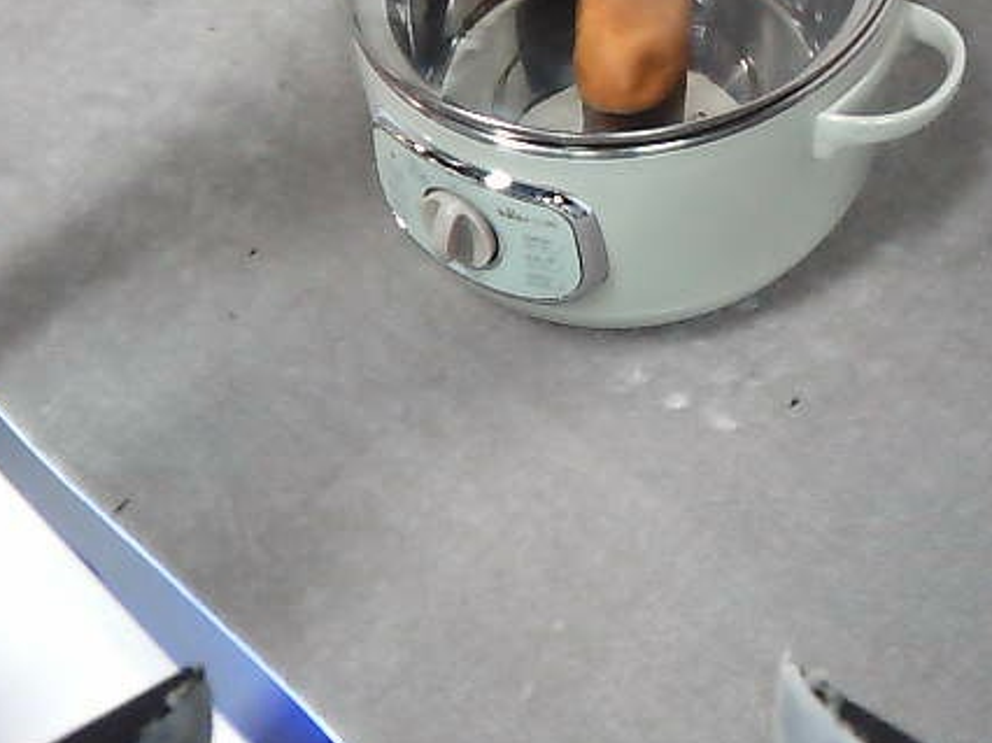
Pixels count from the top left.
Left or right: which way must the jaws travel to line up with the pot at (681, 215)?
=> right
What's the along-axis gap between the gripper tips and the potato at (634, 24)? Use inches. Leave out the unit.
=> 15.7
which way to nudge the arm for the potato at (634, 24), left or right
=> right
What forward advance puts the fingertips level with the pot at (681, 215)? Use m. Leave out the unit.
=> 0.322
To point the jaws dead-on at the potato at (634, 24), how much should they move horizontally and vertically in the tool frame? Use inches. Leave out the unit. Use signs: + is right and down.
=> 2.2, -3.8
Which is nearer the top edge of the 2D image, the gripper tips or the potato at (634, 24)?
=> the potato at (634, 24)
